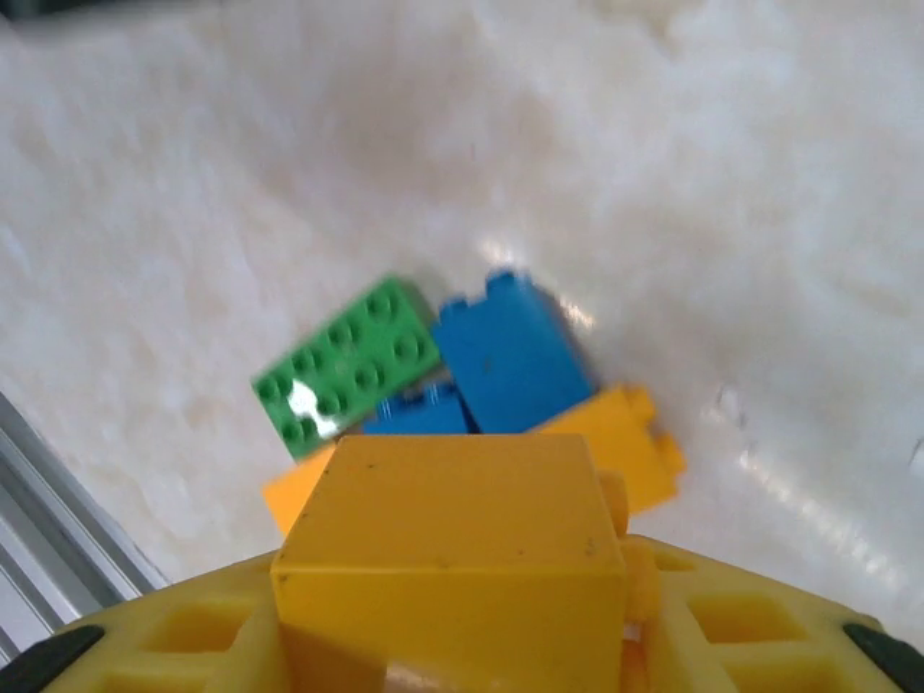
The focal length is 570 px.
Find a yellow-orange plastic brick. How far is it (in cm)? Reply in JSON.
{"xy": [451, 559], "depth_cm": 6.1}
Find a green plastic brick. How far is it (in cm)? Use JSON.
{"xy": [377, 347], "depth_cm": 18.0}
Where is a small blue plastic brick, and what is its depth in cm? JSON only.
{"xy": [514, 364], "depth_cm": 15.5}
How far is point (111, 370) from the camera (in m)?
0.23
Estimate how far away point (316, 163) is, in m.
0.21
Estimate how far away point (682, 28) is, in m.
0.17
